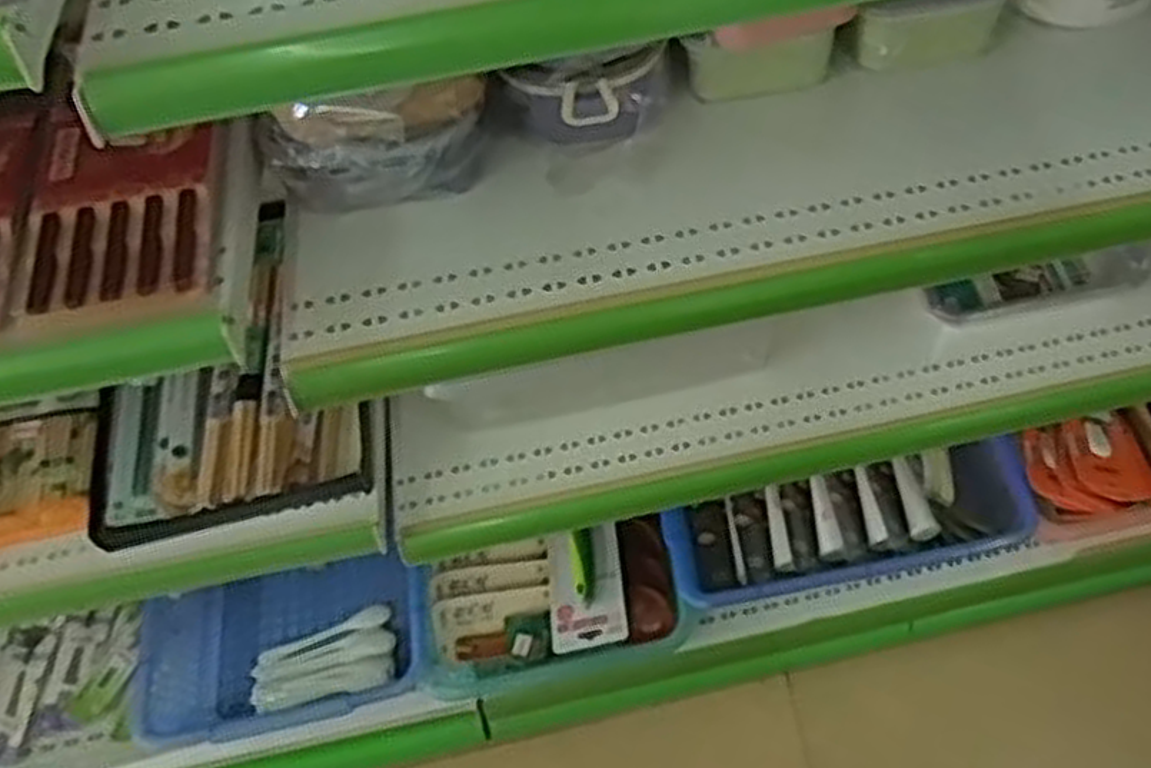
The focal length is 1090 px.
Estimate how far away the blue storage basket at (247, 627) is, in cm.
118.4
